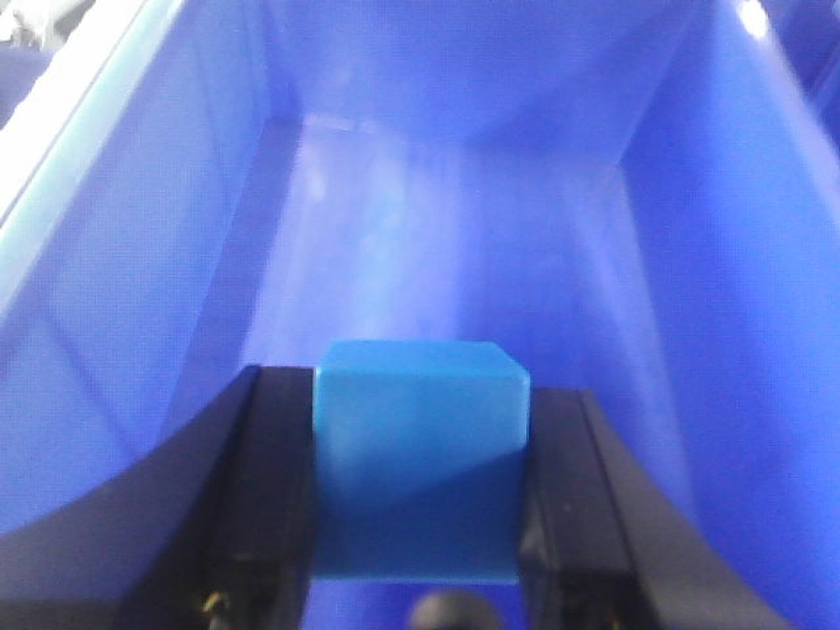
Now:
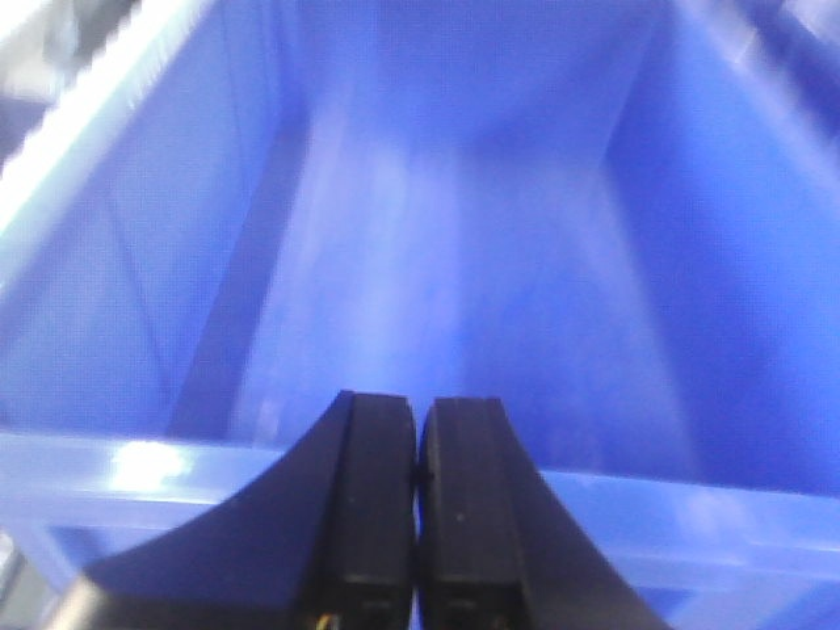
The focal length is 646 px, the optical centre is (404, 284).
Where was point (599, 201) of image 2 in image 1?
[617, 208]
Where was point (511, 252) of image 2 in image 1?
[520, 274]
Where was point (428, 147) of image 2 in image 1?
[432, 144]
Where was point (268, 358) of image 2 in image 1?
hidden
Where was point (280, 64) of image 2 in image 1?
[268, 58]
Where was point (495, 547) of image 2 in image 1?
on the gripper
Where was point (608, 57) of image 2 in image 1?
[634, 50]
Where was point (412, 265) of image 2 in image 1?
[413, 293]
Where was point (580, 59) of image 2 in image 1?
[603, 53]
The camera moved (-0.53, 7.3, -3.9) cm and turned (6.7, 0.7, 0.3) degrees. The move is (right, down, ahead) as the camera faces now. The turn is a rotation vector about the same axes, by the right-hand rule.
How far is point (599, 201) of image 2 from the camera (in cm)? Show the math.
Match in image 1: (617, 208)
Lens distortion: small
With the camera's turn undone = (617, 208) rotated by (-6.7, -0.7, -0.3) degrees = (607, 283)
Disparity in y = 283 - 201 = 82 px
Pixels from centre = 283 - 284 = -1 px
Depth = (focal length · move down - pixels from centre · move ahead) / disparity = (646 · 7.3 - (-1) · (-3.9)) / 82 = (4715.8 - 3.9) / 82 = 4711.9 / 82 = 57.5 cm
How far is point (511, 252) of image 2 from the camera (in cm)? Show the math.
Match in image 1: (520, 274)
Lens distortion: small
With the camera's turn undone = (520, 274) rotated by (-6.7, -0.7, -0.3) degrees = (513, 349)
Disparity in y = 349 - 252 = 97 px
Pixels from centre = 349 - 284 = 65 px
Depth = (focal length · move down - pixels from centre · move ahead) / disparity = (646 · 7.3 - 65 · (-3.9)) / 97 = (4715.8 - (-253.5)) / 97 = 4969.3 / 97 = 51.2 cm
